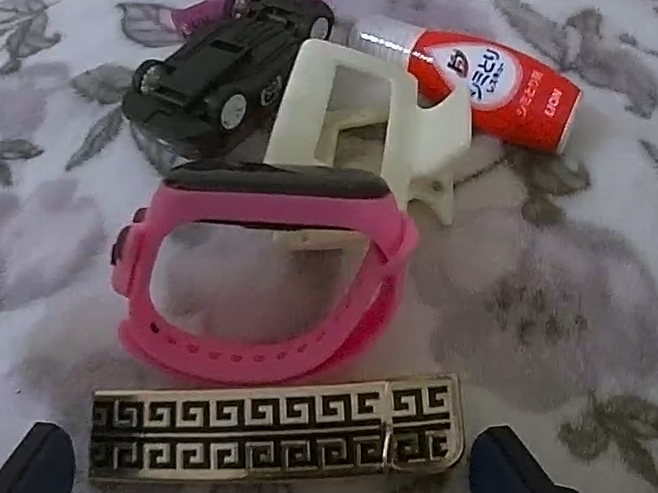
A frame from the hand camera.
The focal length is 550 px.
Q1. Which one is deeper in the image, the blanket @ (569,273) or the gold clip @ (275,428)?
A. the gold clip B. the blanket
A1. B

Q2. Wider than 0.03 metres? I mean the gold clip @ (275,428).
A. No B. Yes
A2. A

